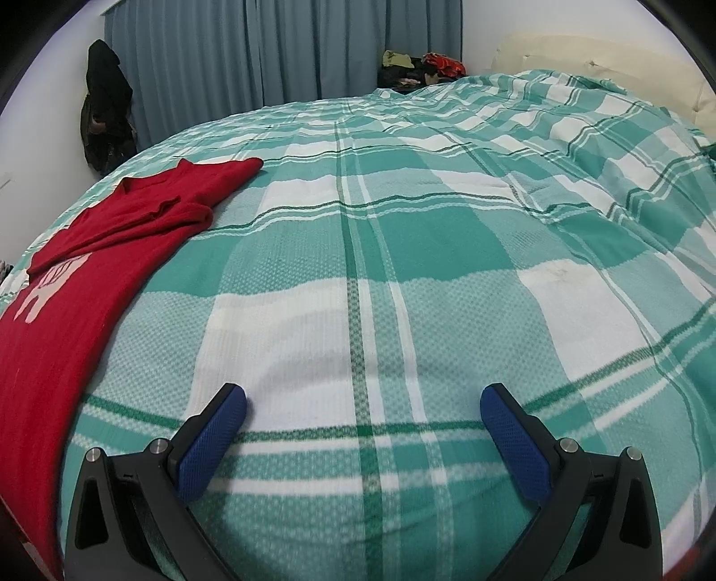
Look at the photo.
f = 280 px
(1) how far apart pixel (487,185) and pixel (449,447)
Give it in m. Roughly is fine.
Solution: 0.24
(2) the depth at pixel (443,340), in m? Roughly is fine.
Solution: 0.10
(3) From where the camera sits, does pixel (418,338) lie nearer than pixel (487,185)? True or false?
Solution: true
